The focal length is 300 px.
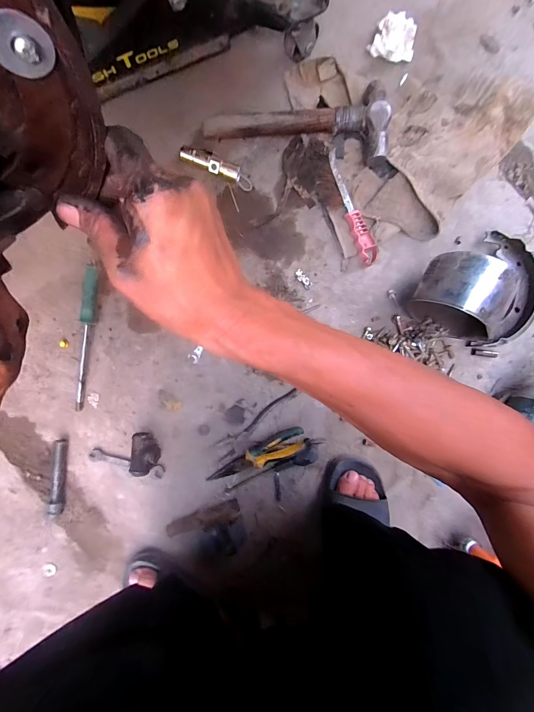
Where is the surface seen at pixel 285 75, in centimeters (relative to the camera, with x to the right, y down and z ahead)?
(3.2, -48.0, 51.3)

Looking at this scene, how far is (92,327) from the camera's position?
1.697 feet

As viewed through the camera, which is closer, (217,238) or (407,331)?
(217,238)

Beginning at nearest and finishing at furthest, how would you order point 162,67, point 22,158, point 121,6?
point 22,158 < point 121,6 < point 162,67

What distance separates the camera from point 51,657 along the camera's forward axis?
371 mm

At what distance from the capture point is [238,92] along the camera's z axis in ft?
1.687

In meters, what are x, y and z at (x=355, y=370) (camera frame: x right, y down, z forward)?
(0.061, 0.010, 0.205)

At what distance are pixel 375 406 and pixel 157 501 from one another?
482 mm

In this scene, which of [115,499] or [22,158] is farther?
[115,499]

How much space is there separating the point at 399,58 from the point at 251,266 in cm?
44.6

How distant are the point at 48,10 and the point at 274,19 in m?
0.495

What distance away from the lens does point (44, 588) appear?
52.9 centimetres

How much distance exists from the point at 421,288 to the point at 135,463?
54.4 centimetres

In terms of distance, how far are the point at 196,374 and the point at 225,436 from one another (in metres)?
0.124

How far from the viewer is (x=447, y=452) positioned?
0.204 meters

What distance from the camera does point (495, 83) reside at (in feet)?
1.610

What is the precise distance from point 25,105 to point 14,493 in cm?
63.5

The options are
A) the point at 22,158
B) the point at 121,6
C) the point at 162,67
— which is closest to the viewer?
the point at 22,158

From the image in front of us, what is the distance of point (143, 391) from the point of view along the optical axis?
535mm

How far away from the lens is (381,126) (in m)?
0.493

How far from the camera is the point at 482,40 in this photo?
0.541m

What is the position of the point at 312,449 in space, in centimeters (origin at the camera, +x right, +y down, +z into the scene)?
(8.0, 16.5, 52.7)

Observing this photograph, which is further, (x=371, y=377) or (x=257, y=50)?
(x=257, y=50)
